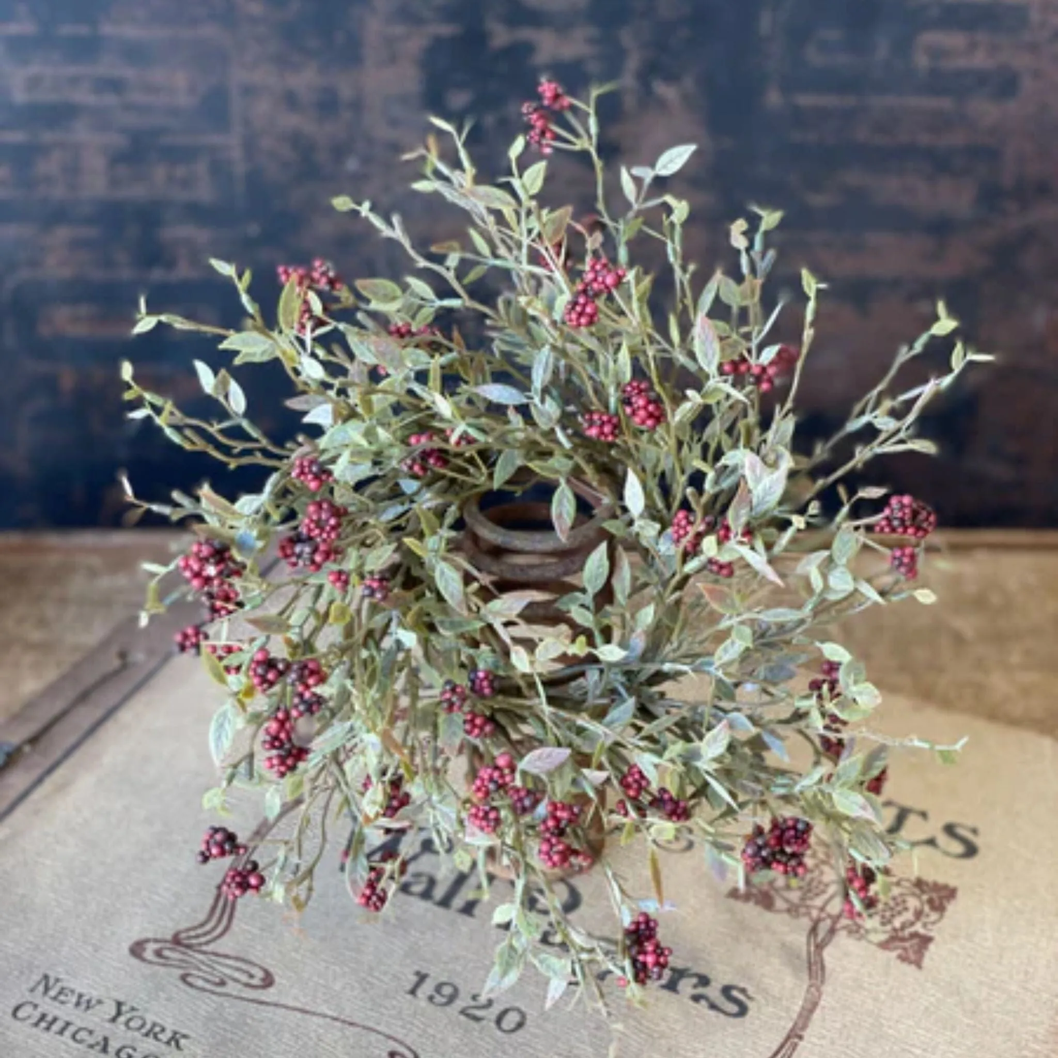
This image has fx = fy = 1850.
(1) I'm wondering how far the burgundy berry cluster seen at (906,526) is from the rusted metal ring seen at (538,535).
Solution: 117 mm
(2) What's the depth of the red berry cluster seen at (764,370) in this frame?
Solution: 556 mm
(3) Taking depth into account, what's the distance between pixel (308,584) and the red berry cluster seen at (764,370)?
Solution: 153 mm
